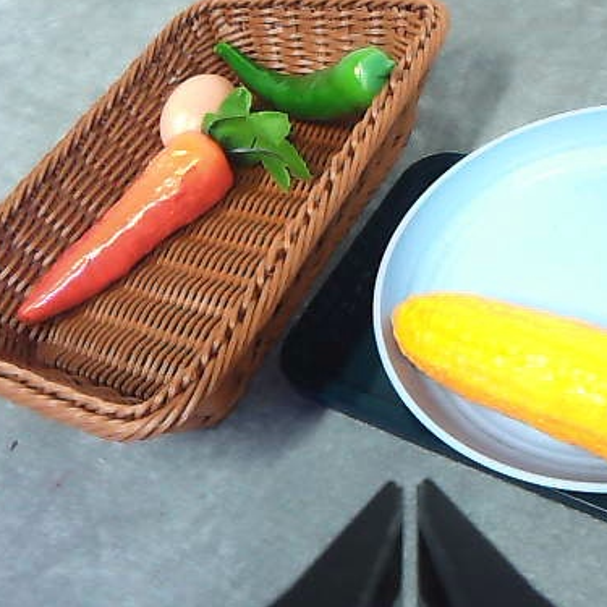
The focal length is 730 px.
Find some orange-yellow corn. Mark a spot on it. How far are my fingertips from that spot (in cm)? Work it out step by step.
Where the fingertips would meet: at (412, 501), depth: about 12.3 cm
Orange-yellow corn: at (556, 377), depth: about 25.9 cm
Forward = object depth - fingertip depth = 25.9 - 12.3 = 13.6 cm
Right of the fingertips: about 5.2 cm
Down from the fingertips: about -1.1 cm
Straight-line distance = sqrt(forward^2 + right^2 + down^2) = sqrt(13.6^2 + 5.2^2 + (-1.1)^2) = 14.6 cm
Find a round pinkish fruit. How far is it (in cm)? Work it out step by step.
Position in the image: (195, 102)
Edge pixels: (160, 138), (219, 74)
Size in the image = sqrt((219 - 160)^2 + (138 - 74)^2) = 87 px
Actual size: about 5.2 cm
Depth = focal length * actual size / size in the image = 730 * 5.2 / 87 = 43.6 cm
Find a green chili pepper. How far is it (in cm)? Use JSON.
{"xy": [313, 86], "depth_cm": 40.6}
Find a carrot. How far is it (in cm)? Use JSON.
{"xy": [125, 233], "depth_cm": 38.6}
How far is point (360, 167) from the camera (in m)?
0.34
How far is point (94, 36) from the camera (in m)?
0.62
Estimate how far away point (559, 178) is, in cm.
35.9
